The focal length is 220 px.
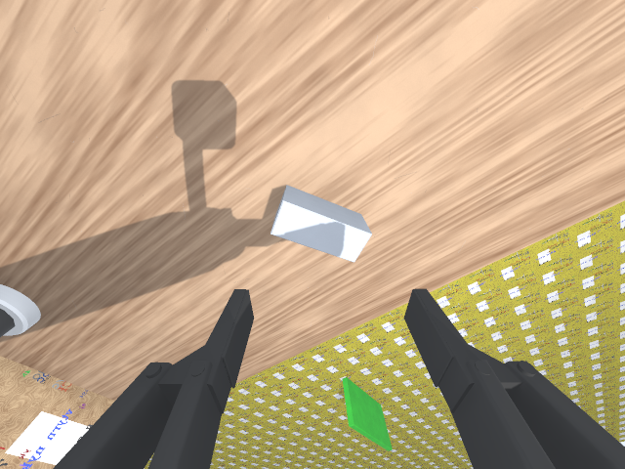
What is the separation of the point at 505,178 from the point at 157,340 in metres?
0.544

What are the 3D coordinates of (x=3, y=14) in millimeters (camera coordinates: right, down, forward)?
(-237, -169, 165)

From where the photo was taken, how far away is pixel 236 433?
199.7cm

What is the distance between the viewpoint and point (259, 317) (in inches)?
13.35

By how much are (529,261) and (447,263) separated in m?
1.209

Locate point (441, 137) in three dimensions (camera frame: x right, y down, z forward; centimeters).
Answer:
(13.0, -9.8, 21.7)

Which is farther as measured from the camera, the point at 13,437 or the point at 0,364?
the point at 0,364

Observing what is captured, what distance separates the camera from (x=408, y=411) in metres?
1.878

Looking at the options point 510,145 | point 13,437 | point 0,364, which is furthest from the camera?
point 0,364

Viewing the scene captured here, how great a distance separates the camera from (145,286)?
30.2cm

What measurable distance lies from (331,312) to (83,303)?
0.365 m

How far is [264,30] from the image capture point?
0.174 metres

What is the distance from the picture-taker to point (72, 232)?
257 mm

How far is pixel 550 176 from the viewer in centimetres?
24.0

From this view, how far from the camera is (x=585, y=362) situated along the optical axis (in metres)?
1.569

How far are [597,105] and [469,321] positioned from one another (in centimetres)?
144.7

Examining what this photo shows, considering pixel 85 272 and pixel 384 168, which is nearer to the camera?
pixel 384 168
